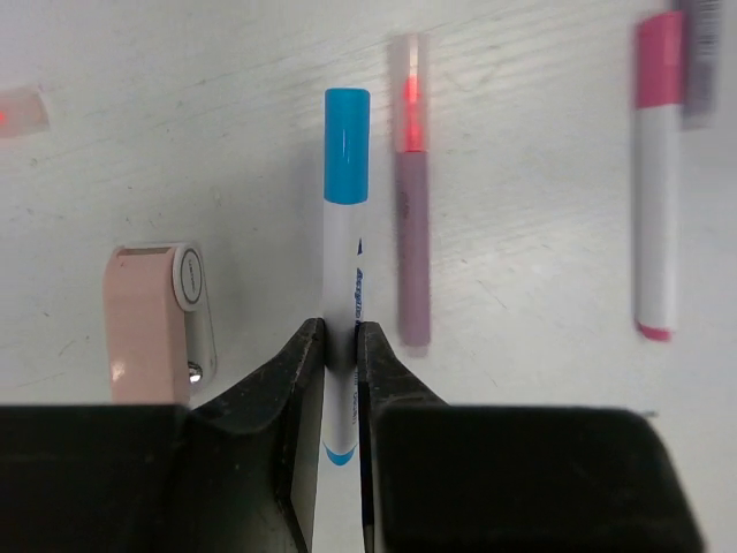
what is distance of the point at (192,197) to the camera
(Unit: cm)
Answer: around 17.4 cm
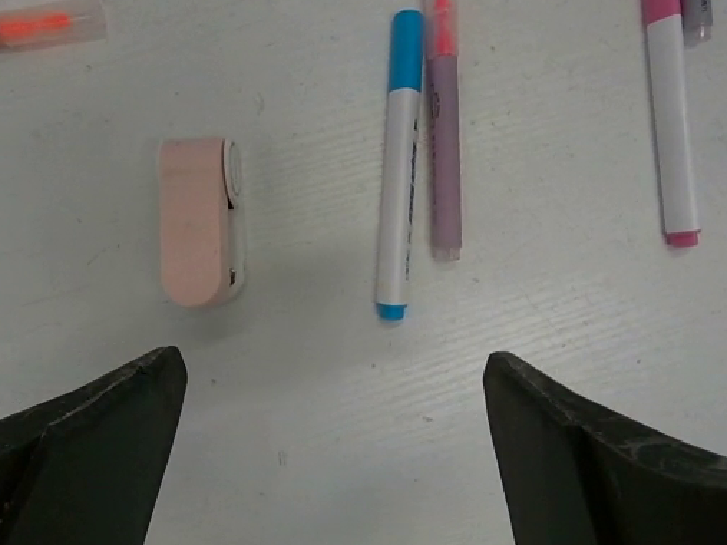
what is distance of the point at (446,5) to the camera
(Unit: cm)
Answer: around 22.6 cm
